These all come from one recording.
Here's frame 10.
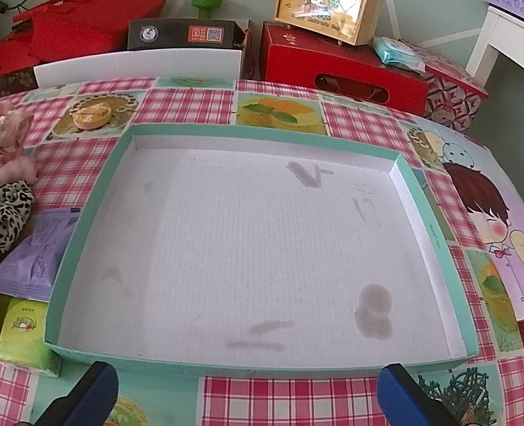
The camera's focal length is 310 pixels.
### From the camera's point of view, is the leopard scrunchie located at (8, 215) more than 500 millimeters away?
No

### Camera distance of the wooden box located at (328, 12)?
553 millimeters

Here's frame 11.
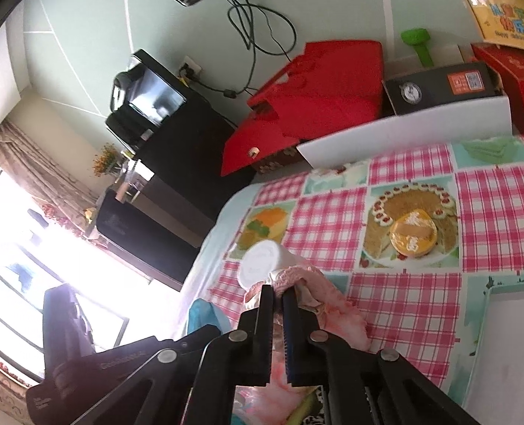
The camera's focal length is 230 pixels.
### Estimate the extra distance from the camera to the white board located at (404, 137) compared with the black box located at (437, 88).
78 millimeters

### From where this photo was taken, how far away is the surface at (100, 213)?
567 millimeters

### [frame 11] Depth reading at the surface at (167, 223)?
923 millimeters

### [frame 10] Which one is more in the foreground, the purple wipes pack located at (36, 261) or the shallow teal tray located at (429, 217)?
The purple wipes pack

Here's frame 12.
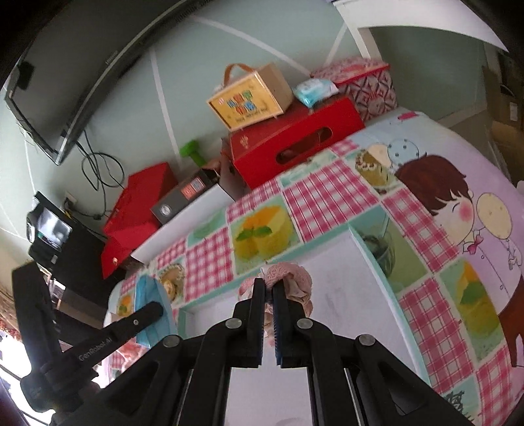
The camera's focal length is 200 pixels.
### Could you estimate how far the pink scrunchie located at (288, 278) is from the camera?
119 millimeters

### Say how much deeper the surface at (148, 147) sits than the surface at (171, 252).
157 millimeters

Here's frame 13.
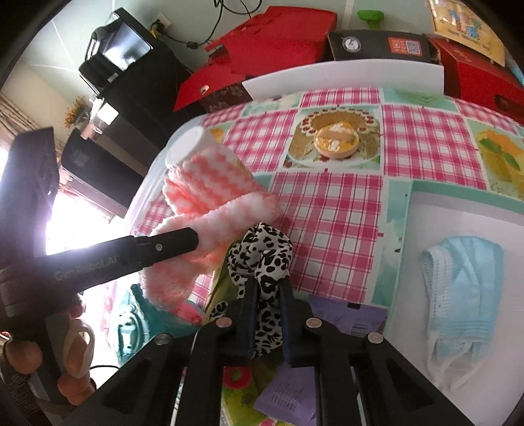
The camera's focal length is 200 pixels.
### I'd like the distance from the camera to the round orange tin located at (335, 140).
190 millimeters

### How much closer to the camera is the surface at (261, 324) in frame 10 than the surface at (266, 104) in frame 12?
246 millimeters

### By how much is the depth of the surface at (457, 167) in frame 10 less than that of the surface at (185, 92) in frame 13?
98 millimeters

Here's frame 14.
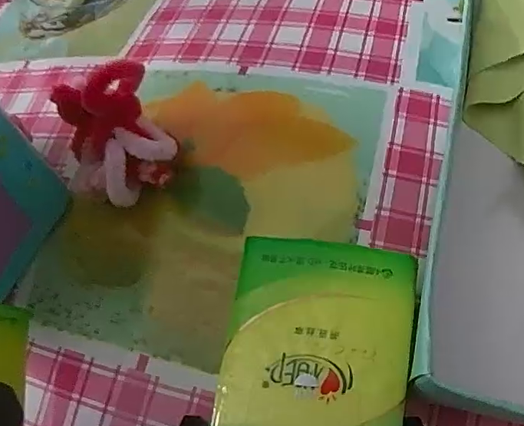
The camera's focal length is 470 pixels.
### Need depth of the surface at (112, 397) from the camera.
135 millimeters

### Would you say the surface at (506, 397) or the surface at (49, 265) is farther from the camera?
The surface at (49, 265)

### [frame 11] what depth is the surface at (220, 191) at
731 millimeters

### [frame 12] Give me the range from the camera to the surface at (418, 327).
141 millimeters

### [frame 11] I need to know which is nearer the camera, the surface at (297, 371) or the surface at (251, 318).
The surface at (297, 371)

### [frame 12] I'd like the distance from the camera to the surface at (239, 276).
309 millimeters

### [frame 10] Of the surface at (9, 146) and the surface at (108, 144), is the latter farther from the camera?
Yes

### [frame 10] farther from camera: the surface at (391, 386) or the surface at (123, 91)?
The surface at (123, 91)

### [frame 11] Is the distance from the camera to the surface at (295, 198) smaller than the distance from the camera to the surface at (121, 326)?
Yes

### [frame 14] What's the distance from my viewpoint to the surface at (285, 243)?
121 millimeters

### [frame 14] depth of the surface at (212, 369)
135 millimeters

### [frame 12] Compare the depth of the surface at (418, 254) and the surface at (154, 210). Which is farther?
The surface at (154, 210)

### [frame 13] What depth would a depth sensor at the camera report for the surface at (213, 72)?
423 millimeters

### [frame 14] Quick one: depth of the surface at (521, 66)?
150 millimeters

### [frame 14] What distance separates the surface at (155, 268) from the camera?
153 millimeters

